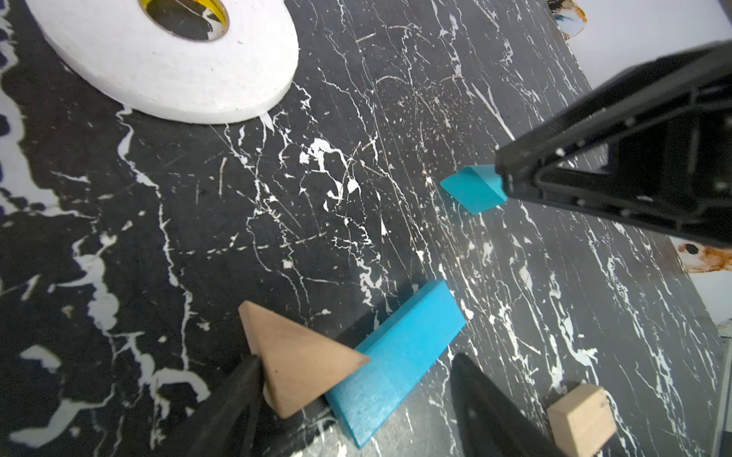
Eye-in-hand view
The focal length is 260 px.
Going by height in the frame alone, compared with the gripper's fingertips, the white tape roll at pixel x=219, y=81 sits higher.
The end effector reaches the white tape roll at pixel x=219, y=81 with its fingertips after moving 7.2 centimeters left, 8.9 centimeters up and 8.9 centimeters forward.
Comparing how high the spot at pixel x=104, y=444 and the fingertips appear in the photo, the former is lower.
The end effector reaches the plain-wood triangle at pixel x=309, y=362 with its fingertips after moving 1.8 centimeters left, 0.2 centimeters up and 0.0 centimeters forward.
